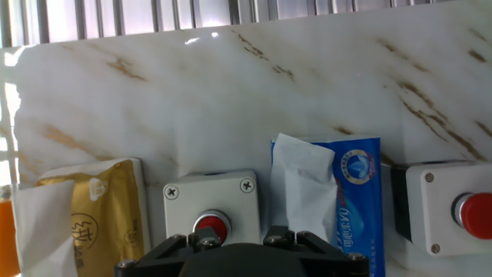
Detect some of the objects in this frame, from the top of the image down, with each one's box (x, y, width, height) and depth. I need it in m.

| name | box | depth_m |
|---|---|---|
| blue tissue pack | [301, 136, 84, 141] | 0.305 |
| gold tissue pack | [35, 159, 116, 118] | 0.307 |
| orange object | [0, 199, 20, 78] | 0.308 |

